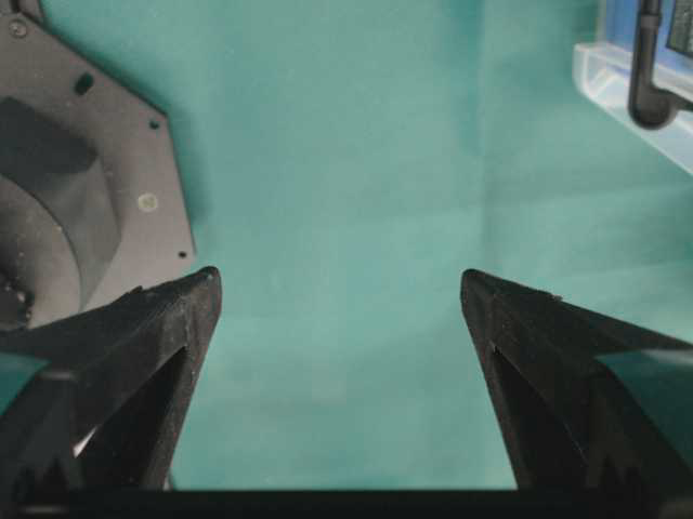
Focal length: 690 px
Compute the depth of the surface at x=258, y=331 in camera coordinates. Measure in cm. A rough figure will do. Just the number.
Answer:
46
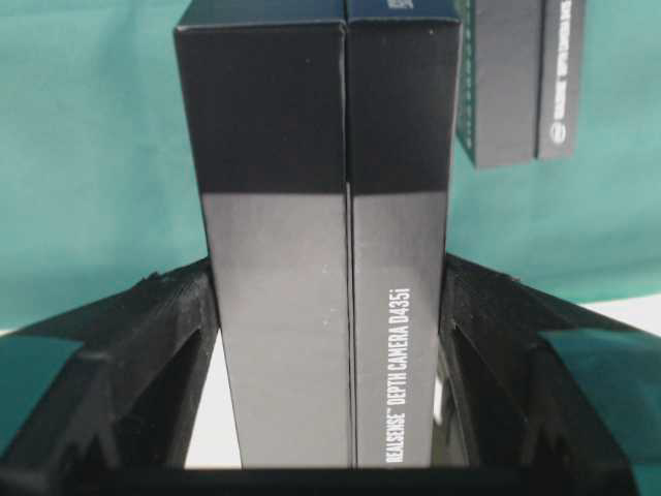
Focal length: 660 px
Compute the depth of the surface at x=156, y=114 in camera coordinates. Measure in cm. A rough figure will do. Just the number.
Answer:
42
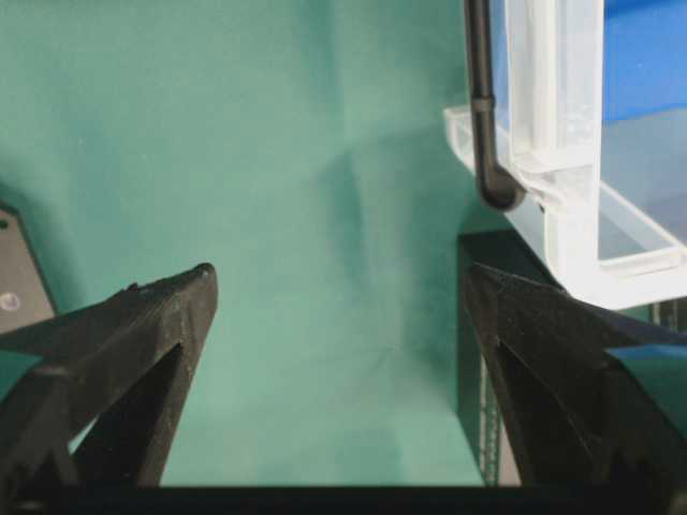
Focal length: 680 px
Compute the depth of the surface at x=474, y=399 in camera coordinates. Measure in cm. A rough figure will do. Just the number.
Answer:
41
